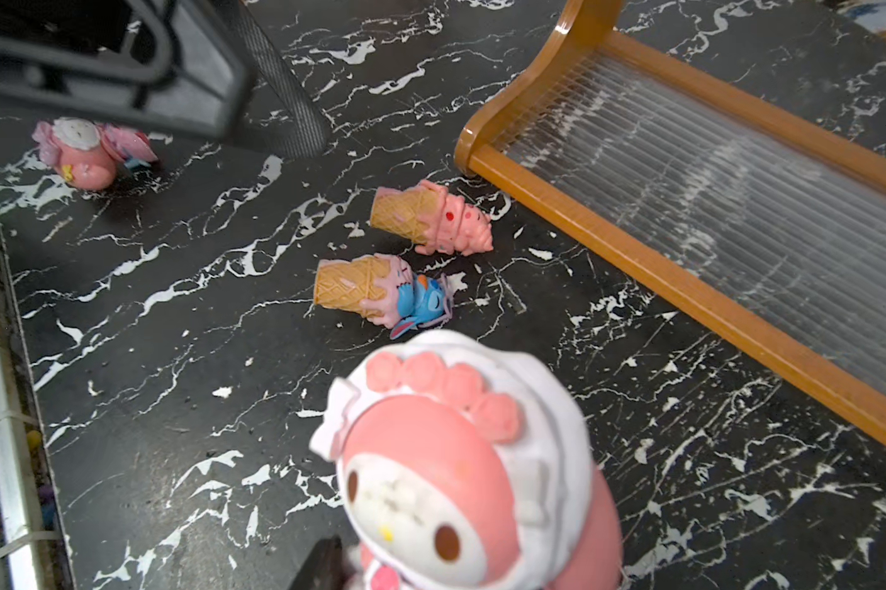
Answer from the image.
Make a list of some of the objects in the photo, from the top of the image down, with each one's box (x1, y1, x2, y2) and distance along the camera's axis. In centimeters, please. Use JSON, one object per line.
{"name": "ice cream cone toy", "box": [369, 179, 493, 255], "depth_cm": 24.3}
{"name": "ice cream cone toy", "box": [314, 254, 452, 339], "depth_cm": 21.8}

